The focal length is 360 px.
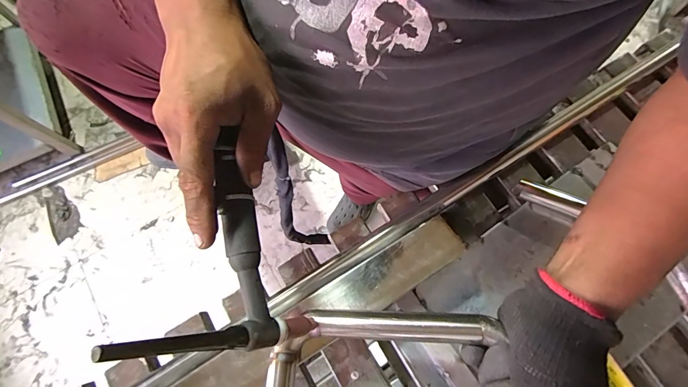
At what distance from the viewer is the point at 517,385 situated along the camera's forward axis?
0.826 ft

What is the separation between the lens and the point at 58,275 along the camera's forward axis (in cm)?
132.2

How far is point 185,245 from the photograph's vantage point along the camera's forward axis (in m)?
1.332

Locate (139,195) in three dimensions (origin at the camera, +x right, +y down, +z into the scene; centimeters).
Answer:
(-79.7, 0.9, 140.3)

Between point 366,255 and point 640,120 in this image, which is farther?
point 366,255

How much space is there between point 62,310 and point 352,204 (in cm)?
109.4

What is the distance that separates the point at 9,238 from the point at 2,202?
0.145 metres

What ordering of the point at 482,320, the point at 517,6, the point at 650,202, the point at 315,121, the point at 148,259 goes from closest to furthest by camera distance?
the point at 517,6
the point at 650,202
the point at 482,320
the point at 315,121
the point at 148,259

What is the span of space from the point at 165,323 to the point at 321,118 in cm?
118.6

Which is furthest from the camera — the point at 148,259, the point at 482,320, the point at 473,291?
the point at 148,259

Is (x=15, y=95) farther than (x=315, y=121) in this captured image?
Yes

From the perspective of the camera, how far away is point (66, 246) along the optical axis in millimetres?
1354

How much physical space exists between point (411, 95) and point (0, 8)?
214.0 cm

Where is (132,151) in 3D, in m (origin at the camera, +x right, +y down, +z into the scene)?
(-0.855, -0.170, 1.455)

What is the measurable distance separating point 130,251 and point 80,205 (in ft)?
0.855

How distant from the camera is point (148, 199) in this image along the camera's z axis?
1406 mm

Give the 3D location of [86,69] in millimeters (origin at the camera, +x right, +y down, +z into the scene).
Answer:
(-356, -171, 496)

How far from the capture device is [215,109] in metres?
0.244

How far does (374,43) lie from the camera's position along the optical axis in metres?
0.251

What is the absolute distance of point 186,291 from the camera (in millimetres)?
1278

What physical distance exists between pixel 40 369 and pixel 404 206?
56.32 inches

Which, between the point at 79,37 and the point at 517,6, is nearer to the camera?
the point at 517,6

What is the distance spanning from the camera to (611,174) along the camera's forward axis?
29.9 cm
